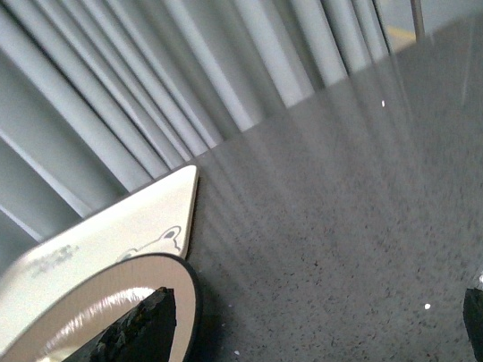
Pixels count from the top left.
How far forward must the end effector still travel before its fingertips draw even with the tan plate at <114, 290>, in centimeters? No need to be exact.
Along the tool axis, the tan plate at <114, 290> sits beyond the tool tip by 18 cm.
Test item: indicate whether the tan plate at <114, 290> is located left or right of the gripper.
To line up with the tan plate at <114, 290>, the gripper must shift left.
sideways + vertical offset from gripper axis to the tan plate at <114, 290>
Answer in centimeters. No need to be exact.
The sideways and vertical offset from the gripper's axis to the tan plate at <114, 290> is 16 cm to the left and 15 cm down.
